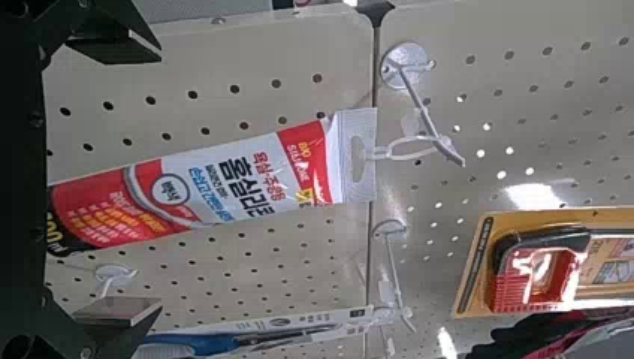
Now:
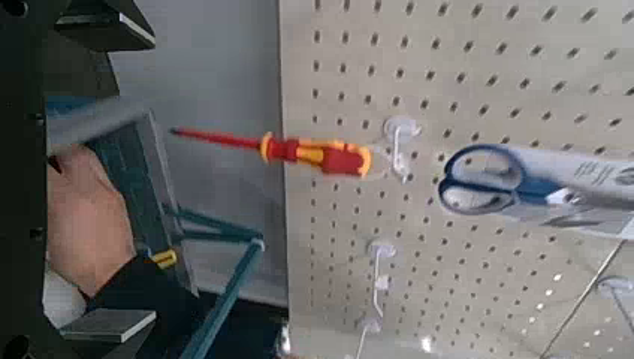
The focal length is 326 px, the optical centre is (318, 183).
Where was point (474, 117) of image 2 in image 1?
[178, 250]
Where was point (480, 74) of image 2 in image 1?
hidden
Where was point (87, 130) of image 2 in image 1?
out of view
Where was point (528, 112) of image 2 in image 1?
[223, 236]
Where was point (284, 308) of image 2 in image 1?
out of view
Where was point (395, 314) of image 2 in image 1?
out of view
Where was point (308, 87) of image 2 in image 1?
out of view
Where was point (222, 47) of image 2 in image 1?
out of view
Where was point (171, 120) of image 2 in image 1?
out of view
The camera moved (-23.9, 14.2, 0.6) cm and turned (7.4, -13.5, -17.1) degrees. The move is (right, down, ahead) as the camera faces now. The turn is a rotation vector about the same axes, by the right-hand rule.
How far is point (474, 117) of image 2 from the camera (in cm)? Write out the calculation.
Match in image 1: (178, 250)
Lens distortion: small
Without the rotation = (178, 250) rotated by (-7.4, 13.5, 17.1) degrees = (240, 256)
Parallax in x = 240 - 474 = -234 px
Pixels from centre = 240 - 318 = -78 px
Depth = (focal length * move right - pixels from centre * move ahead) / parallax = (326 * (-23.9) - (-78) * 0.6) / (-234) = (-7791.4 - (-46.8)) / (-234) = -7744.6 / (-234) = 33.1 cm
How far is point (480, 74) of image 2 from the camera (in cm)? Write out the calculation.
Match in image 1: hidden, so can't triangulate
Depth by eye ~ 30.7 cm
